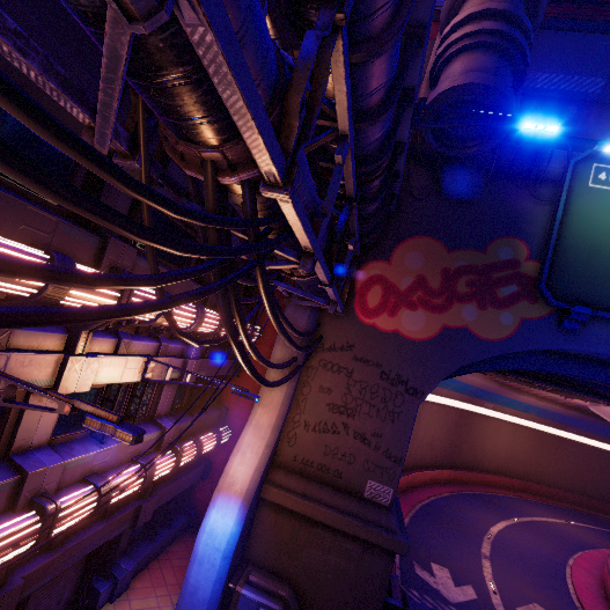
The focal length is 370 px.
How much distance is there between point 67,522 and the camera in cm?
744

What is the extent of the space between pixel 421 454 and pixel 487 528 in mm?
7681

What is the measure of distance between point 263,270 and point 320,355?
9272mm

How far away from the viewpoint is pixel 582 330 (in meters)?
13.3

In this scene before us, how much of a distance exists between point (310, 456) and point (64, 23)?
1367 centimetres

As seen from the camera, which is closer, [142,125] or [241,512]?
[142,125]

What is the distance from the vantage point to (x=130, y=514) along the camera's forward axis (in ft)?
35.7

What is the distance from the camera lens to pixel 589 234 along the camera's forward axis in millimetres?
13115

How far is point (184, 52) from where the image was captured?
2.72m

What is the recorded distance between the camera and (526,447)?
46466 mm

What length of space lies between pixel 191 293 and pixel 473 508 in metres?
38.0

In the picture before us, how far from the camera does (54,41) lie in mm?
5291

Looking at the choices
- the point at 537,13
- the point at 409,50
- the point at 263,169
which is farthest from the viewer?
the point at 537,13

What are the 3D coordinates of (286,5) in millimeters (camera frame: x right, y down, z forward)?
(-268, -4117, 5123)

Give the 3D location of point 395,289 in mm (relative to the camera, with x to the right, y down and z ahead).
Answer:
(3443, -565, 14476)

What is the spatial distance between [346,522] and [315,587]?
2587mm

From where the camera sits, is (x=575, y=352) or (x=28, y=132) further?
(x=575, y=352)

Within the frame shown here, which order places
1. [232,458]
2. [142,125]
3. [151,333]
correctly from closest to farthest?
[142,125] < [151,333] < [232,458]

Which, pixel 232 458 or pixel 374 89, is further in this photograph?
pixel 232 458

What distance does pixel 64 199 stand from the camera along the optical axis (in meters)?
1.90

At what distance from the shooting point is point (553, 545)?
1180 inches

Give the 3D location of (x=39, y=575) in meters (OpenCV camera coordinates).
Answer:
(-5.83, 5.95, 7.80)

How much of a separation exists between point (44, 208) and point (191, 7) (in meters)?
5.57
